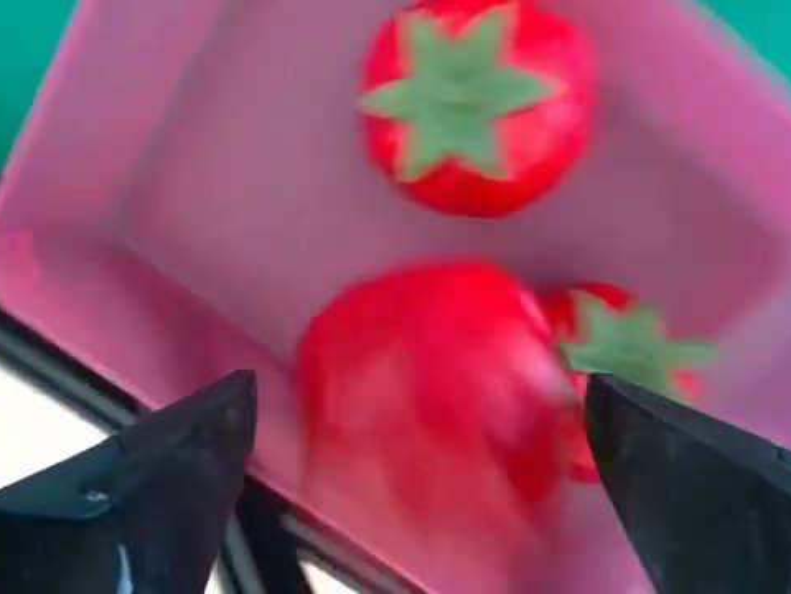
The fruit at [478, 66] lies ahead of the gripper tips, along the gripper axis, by 0.065 m.
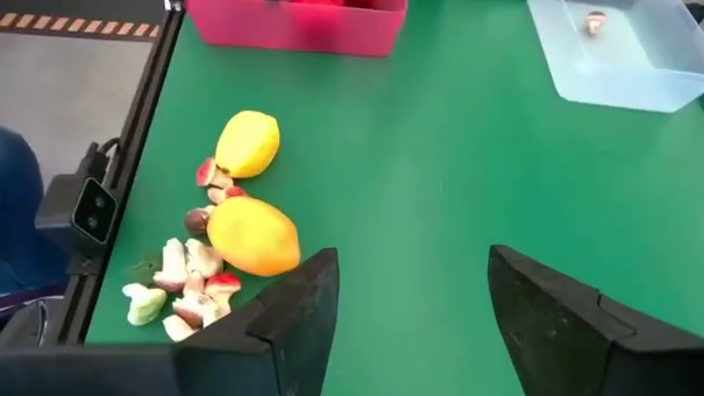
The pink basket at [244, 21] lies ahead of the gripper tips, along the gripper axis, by 0.389 m.
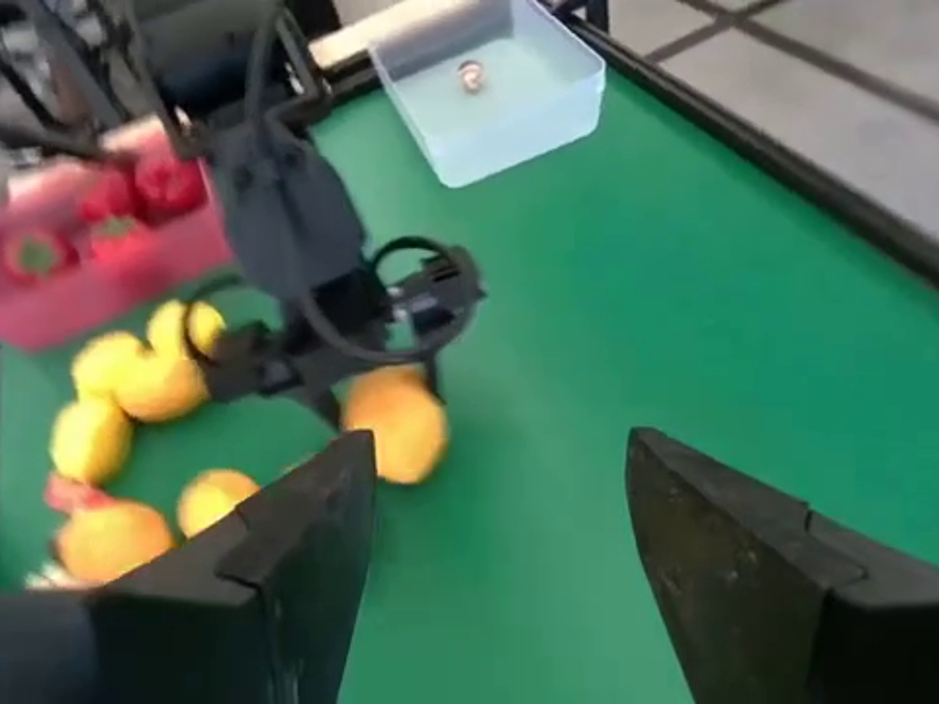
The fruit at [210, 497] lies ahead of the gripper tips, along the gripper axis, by 0.273 m.
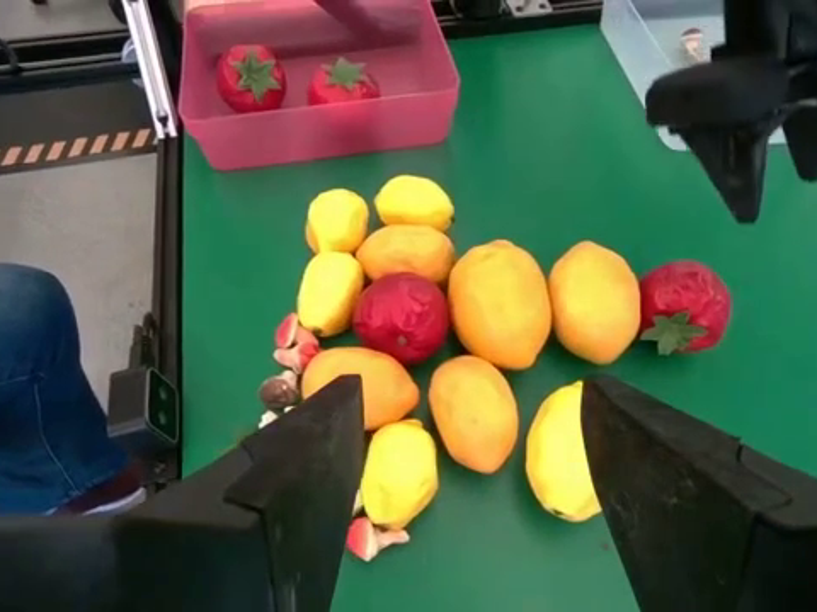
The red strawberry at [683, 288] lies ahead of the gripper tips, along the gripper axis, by 0.294 m.
